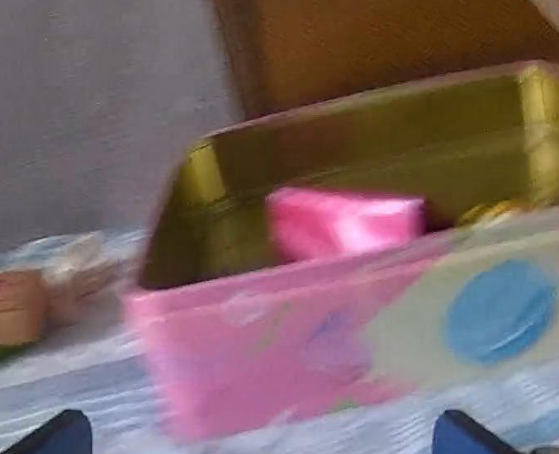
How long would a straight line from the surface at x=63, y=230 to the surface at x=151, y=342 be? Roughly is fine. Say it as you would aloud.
three hundred fifty-one millimetres
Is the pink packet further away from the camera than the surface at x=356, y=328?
yes
